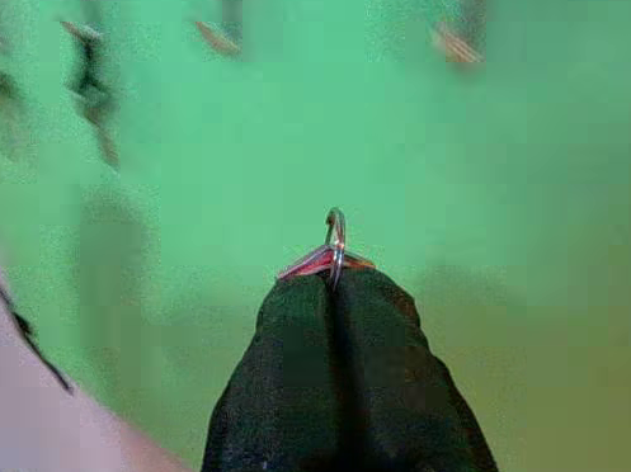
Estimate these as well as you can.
Prompt: closest to cam between the surface at x=276, y=303 and the surface at x=443, y=111? Tell me briefly.
Response: The surface at x=276, y=303, I think.

Prompt: closest to cam between the surface at x=363, y=5 and the surface at x=23, y=91? Tell me briefly.
Response: The surface at x=363, y=5, I think.

Prompt: closest to cam between the surface at x=434, y=401 and the surface at x=8, y=12? Tell me briefly.
Response: The surface at x=434, y=401, I think.

Prompt: Depth to the surface at x=476, y=458, please. Roughly is fine. Tell me briefly.
Response: Looks like 0.06 m.

Prompt: Distance between the surface at x=8, y=12 and the surface at x=23, y=91 please
Roughly is fine. Tell me briefly.
Response: Around 0.04 m, point to point.

Prompt: Estimate the real-world distance between the surface at x=443, y=111 and the surface at x=476, y=458. Roughly is fine. Tell me briefly.
Response: Approximately 0.10 m.

